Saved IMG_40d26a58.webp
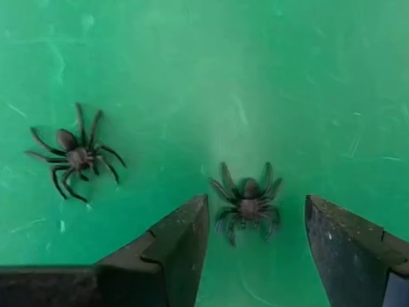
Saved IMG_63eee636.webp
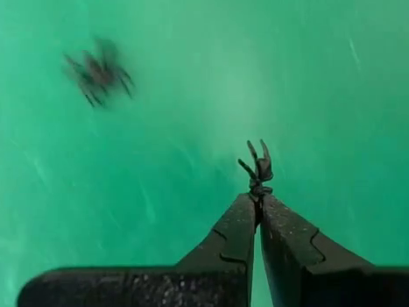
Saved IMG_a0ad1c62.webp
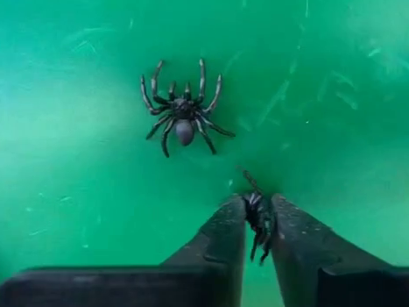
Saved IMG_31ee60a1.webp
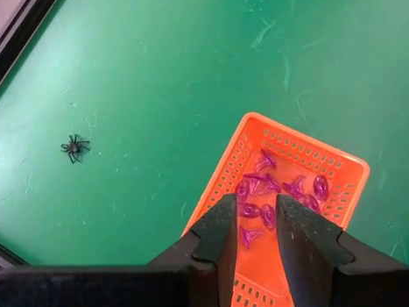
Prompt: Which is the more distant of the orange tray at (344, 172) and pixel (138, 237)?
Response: Pixel (138, 237) is further away.

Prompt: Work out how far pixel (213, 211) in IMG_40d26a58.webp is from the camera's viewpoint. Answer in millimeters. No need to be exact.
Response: Maybe 108 millimeters.

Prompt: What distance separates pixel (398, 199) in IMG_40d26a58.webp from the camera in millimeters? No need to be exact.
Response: Roughly 116 millimeters.

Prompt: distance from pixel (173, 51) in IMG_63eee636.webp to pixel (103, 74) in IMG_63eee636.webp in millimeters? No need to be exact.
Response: They're about 38 millimeters apart.

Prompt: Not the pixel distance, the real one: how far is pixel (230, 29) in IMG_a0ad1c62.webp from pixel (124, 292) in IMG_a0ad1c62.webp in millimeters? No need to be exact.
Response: That's roughly 65 millimeters.

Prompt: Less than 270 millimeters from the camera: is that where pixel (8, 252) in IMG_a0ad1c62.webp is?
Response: yes

